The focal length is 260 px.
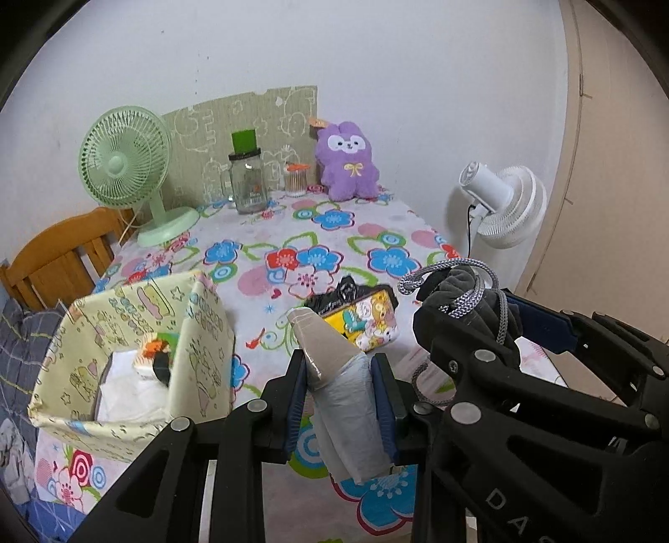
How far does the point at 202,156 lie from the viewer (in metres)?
0.525

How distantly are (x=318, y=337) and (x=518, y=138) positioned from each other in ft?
3.497

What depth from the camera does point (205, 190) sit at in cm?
58.6

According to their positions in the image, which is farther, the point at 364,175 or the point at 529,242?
the point at 529,242

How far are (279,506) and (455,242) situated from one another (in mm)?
994

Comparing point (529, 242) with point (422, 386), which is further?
point (529, 242)

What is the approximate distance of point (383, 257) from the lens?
1.248ft

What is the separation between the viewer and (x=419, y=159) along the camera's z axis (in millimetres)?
674

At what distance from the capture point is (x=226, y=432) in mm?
64

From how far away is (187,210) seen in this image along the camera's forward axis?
1.765 ft

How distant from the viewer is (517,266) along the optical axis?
3.610ft

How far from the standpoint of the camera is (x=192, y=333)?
0.161 metres

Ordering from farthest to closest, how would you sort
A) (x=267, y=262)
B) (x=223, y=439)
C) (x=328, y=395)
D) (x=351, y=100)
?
(x=351, y=100)
(x=267, y=262)
(x=328, y=395)
(x=223, y=439)

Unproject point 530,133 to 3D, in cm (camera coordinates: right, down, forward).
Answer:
(76.3, -62.8, 64.6)

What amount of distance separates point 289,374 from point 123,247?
0.658m

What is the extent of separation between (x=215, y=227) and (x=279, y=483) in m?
0.488

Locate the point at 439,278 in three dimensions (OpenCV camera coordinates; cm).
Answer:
(4.8, -0.6, 11.4)
